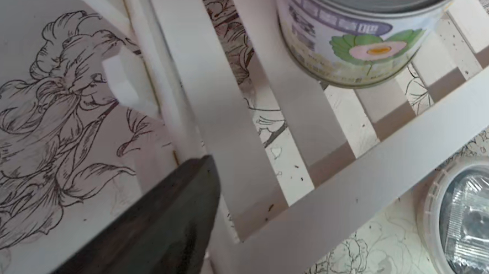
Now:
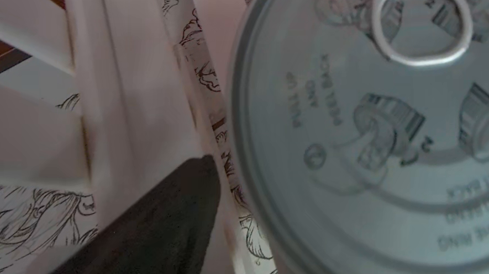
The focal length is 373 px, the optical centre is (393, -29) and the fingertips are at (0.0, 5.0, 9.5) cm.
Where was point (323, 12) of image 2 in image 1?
out of view
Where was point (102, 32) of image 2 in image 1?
out of view
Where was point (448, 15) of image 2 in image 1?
out of view
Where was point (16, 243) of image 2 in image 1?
[25, 133]
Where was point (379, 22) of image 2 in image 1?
out of view
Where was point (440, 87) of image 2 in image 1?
out of view
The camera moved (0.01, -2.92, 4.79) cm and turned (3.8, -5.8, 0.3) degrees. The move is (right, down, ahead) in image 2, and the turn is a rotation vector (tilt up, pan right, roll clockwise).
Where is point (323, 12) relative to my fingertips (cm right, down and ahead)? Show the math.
Match in image 1: out of view, so can't triangulate
Depth ≈ 7.6 cm
Right of the camera = (x − centre x) × depth / focal length = (323 − 393) × 7.6 / 373 = -1.4 cm
Down from the camera = (y − centre y) × depth / focal length = (12 − (-29)) × 7.6 / 373 = 0.8 cm
Offset = (right, down, depth) − fingertips = (-1.4, 0.8, 7.6) − (0.0, 5.0, 9.5) = (-1.4, -4.2, -1.9) cm
Between the fingers? no
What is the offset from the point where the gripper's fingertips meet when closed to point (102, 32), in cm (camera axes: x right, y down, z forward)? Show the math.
Match in image 1: out of view, so can't triangulate
Depth ≈ 14.7 cm
Right of the camera = (x − centre x) × depth / focal length = (102 − 393) × 14.7 / 373 = -11.5 cm
Down from the camera = (y − centre y) × depth / focal length = (32 − (-29)) × 14.7 / 373 = 2.4 cm
Offset = (right, down, depth) − fingertips = (-11.5, 2.4, 14.7) − (0.0, 5.0, 9.5) = (-11.5, -2.6, 5.2) cm
Between the fingers? no
